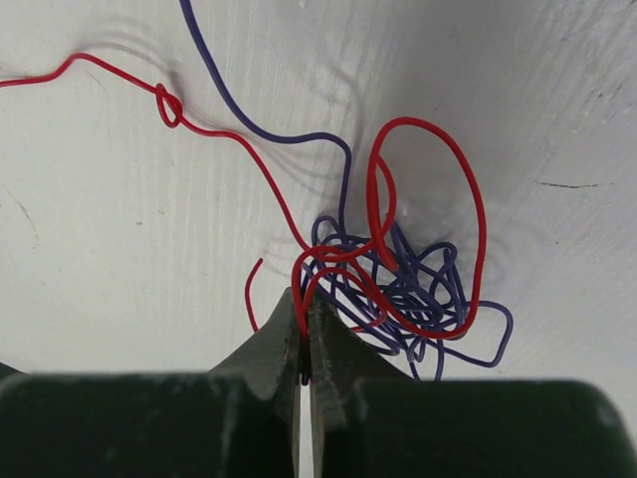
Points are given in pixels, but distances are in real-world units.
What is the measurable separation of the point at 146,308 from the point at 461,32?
0.662 ft

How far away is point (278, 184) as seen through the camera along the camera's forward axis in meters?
0.148

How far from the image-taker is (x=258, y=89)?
127 millimetres

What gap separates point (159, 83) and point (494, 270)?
0.126 metres

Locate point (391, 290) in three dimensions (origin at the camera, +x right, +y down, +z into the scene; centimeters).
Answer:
(2.5, 1.8, 14.9)

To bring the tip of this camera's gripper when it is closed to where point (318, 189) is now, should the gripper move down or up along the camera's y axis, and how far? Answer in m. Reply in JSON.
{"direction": "up", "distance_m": 0.035}

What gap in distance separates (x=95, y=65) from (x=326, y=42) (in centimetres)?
8.0

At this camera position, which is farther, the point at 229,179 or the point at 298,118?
the point at 229,179

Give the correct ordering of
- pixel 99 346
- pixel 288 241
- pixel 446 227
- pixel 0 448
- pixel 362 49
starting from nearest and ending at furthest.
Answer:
pixel 0 448
pixel 362 49
pixel 446 227
pixel 288 241
pixel 99 346

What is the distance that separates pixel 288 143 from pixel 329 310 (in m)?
0.055

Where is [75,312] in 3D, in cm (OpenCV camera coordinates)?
(-15.3, 4.6, 26.1)

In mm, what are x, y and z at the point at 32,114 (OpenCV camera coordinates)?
(-111, -48, 161)

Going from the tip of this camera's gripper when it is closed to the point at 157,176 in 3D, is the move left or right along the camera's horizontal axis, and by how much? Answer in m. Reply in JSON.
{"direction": "left", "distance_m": 0.056}

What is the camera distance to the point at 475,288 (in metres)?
0.149

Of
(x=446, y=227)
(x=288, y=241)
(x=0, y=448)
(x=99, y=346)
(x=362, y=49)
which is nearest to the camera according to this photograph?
(x=0, y=448)

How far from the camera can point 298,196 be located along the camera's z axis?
0.149 meters

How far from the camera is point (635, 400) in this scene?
0.167 meters

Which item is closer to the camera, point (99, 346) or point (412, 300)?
point (412, 300)

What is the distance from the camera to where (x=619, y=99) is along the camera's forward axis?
10.2 cm

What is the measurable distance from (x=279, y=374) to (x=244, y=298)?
12.6 centimetres

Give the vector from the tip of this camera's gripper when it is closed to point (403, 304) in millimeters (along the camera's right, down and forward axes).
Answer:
(36, 5, 3)

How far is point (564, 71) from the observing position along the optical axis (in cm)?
10.2

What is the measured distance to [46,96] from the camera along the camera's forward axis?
0.153 meters

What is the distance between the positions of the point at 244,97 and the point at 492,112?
71 mm

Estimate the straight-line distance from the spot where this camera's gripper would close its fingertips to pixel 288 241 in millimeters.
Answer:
24

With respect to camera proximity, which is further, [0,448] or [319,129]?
[319,129]

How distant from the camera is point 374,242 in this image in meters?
0.136
